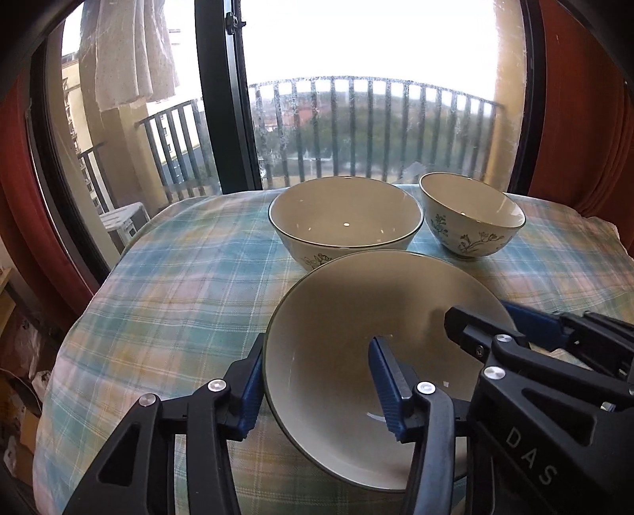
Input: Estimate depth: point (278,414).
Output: 7.9 centimeters
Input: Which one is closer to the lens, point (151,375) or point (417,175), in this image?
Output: point (151,375)
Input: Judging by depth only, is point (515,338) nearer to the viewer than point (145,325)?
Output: yes
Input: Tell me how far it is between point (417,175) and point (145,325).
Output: 61.1 centimeters
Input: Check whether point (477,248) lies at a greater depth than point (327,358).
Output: yes
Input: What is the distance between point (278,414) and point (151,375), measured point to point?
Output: 15.1 centimeters
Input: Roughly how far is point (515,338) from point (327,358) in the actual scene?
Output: 9.5 centimeters
